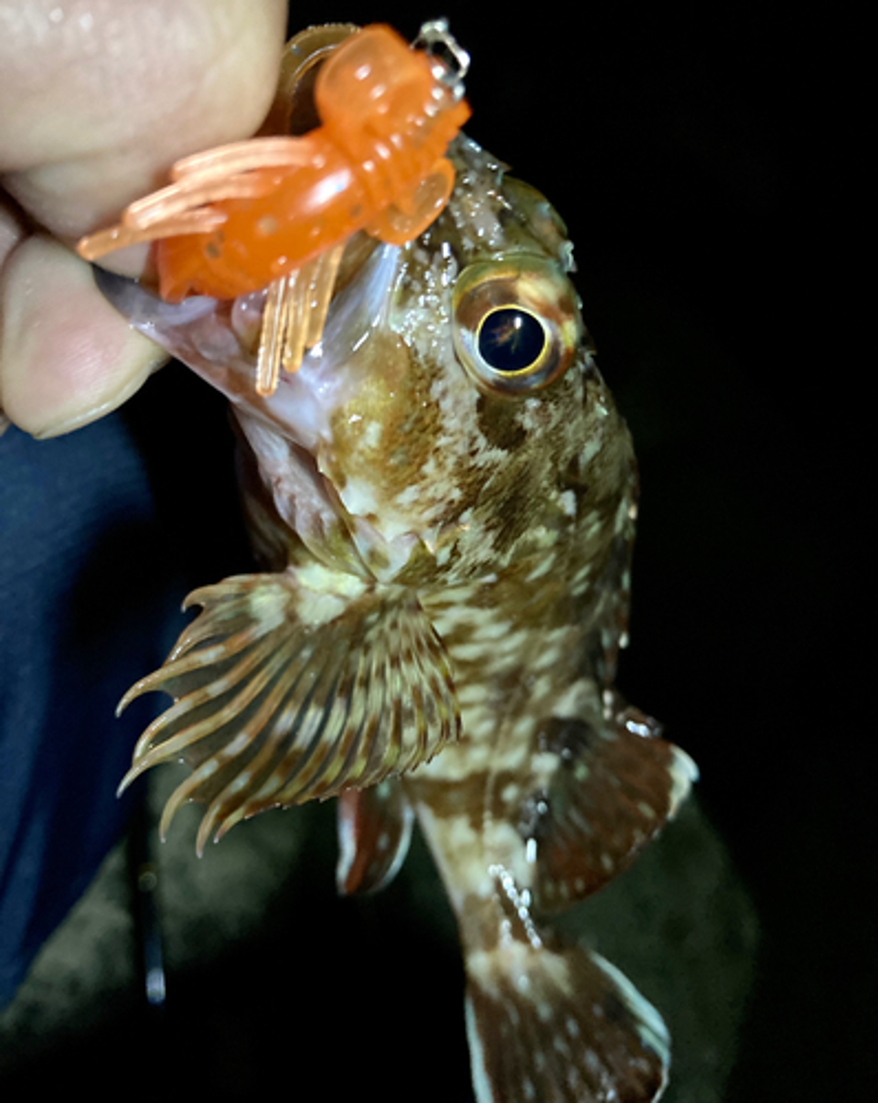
[request] Given point (343, 748) and point (263, 250), return the one closer to the camera. Reply in plain English.
[reply] That would be point (263, 250).
[request] Given point (356, 625) and the orange soft plastic lure at (307, 190), return the one closer to the camera. Reply in plain English.
[reply] That would be the orange soft plastic lure at (307, 190).
[request] Give me the depth of point (84, 14). Measure in centimeters. A rough figure will do. Reply in plain English.
[reply] It's roughly 10 cm from the lens.
[request] Let me check the distance from point (343, 748) to point (263, 250). Measure in centimeters. A rough figure will do. Reply in plain English.
[reply] Roughly 7 cm.
[request] Straight-line distance, point (356, 625) to the orange soft plastic lure at (307, 190)? Measure in centimeters. A rough figure will do. Reply in plain English.
[reply] Roughly 7 cm.
